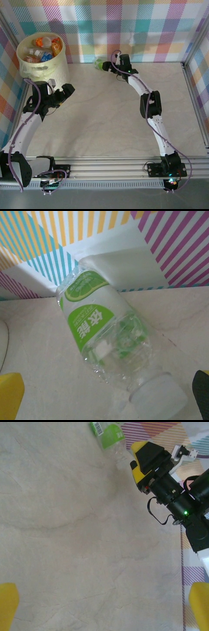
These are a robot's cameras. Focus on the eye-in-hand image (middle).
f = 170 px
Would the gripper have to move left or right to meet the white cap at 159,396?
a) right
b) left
a

